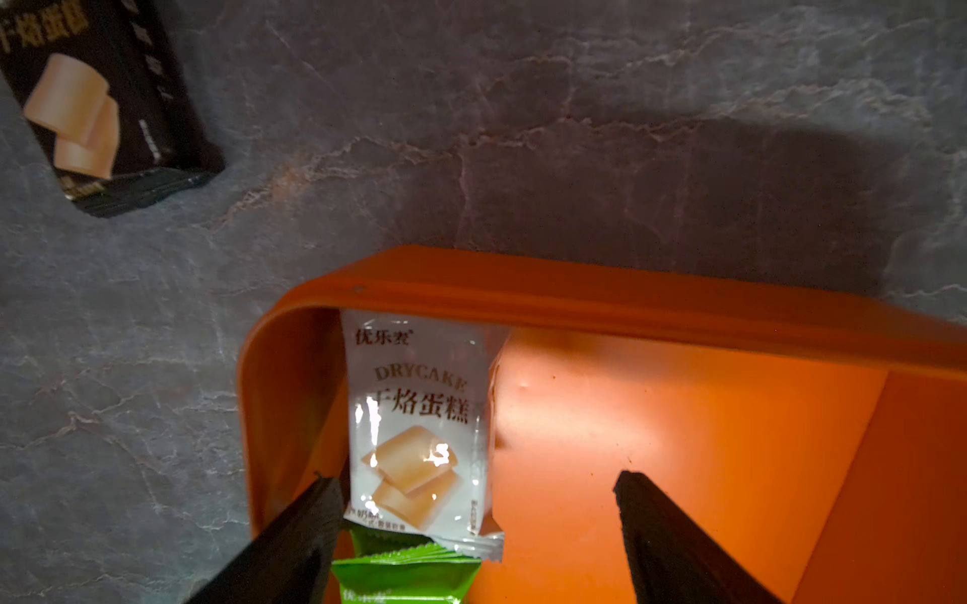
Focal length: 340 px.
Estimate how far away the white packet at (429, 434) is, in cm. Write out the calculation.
Real span ≈ 4.3 cm
Edge pixels: (349, 433), (493, 436)
Span in the image = √((493 - 349)² + (436 - 433)²) = 144 px
Distance = focal length × real span / span in the image = 340 × 4.3 / 144 = 10.2 cm
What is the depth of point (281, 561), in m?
0.069
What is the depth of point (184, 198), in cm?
12.4
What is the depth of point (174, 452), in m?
0.153
